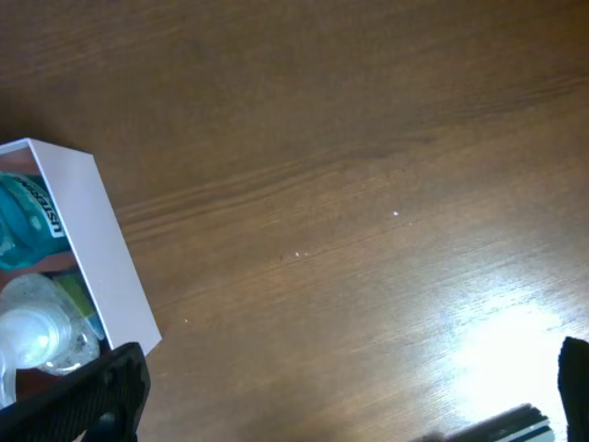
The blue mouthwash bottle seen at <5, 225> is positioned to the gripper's left.
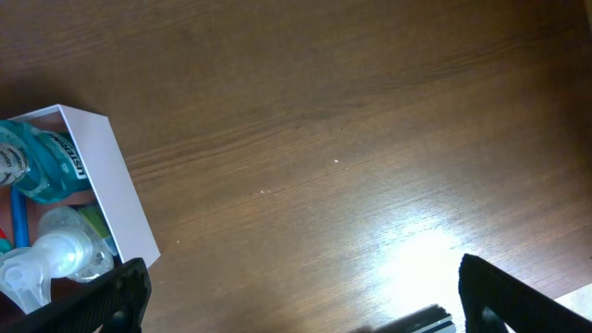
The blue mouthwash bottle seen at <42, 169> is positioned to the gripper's left.
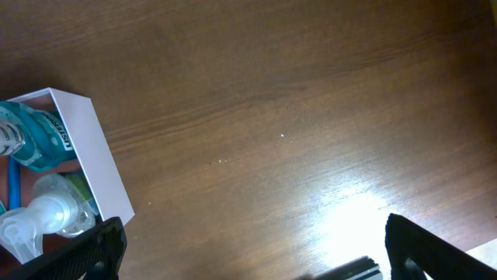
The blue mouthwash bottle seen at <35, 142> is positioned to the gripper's left.
